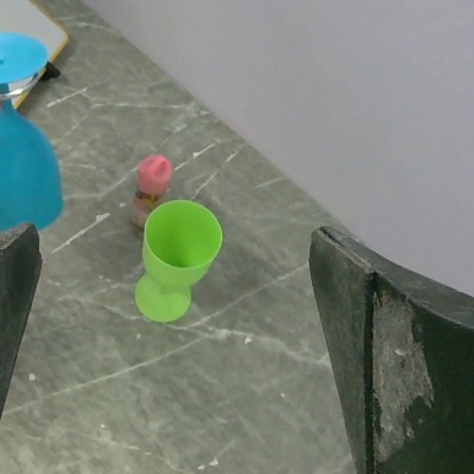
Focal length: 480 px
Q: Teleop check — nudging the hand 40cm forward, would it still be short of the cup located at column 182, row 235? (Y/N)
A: N
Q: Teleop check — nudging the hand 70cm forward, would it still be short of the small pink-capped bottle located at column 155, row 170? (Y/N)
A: N
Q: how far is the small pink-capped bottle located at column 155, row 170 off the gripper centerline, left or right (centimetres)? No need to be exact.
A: left: 4
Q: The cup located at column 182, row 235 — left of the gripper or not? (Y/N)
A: Y
